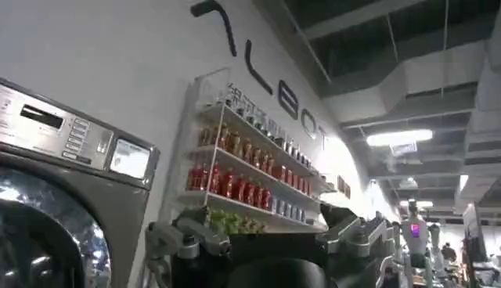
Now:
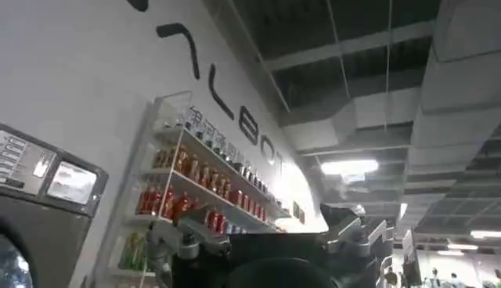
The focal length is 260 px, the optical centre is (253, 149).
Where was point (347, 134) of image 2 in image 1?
[397, 101]
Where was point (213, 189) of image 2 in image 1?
[256, 165]
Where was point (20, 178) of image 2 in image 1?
[87, 155]
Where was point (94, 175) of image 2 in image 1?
[147, 152]
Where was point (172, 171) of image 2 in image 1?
[216, 148]
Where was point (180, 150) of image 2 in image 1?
[222, 128]
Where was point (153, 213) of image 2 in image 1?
[201, 188]
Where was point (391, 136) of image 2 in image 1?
[449, 100]
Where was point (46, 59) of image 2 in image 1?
[96, 49]
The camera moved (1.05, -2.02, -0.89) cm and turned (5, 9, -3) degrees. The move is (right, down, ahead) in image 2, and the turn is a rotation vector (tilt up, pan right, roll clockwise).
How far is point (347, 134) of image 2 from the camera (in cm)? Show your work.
Same point in image 1: (397, 101)
Lens distortion: small
With the camera's turn undone = (397, 101) rotated by (-5, -9, 3) degrees = (348, 133)
Disparity in x = 348 - 347 = 1 px, too small to triangulate
Depth by eye ≈ 532.1 cm
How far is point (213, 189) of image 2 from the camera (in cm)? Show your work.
Same point in image 1: (256, 165)
Lens distortion: small
With the camera's turn undone = (256, 165) rotated by (-5, -9, 3) degrees = (213, 187)
Disparity in y = 187 - 189 = -2 px, too small to triangulate
Depth by eye ≈ 220.4 cm
